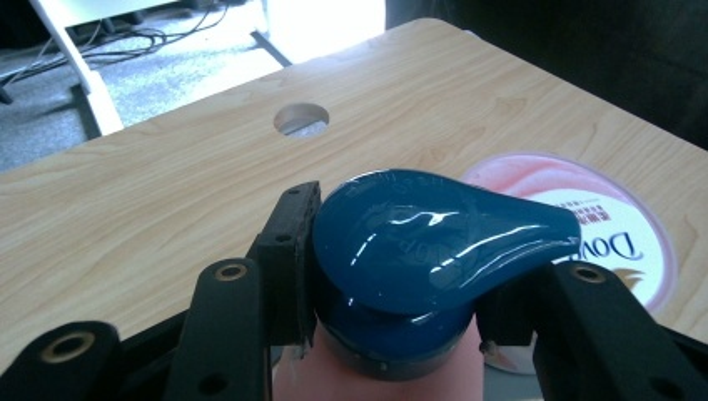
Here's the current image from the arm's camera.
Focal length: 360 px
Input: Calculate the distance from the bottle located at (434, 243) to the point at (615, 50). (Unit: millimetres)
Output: around 1258 millimetres
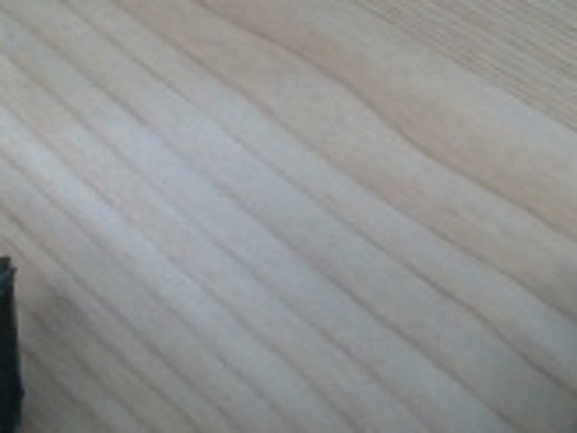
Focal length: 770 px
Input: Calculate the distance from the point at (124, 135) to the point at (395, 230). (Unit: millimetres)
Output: around 46 millimetres
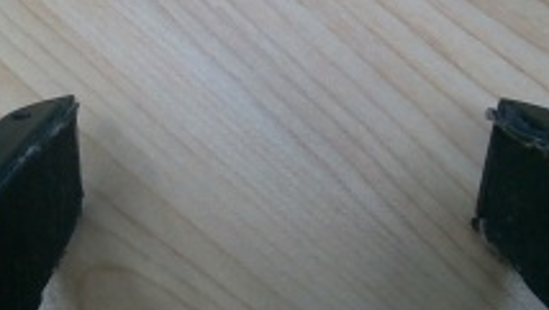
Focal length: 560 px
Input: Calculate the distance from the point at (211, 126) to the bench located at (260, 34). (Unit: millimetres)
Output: around 25 millimetres
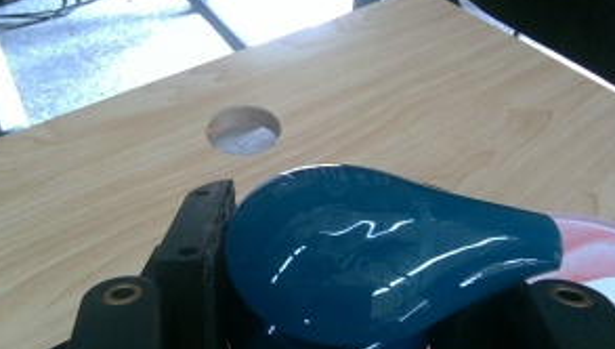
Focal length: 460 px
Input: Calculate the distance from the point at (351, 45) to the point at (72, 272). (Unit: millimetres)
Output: around 272 millimetres
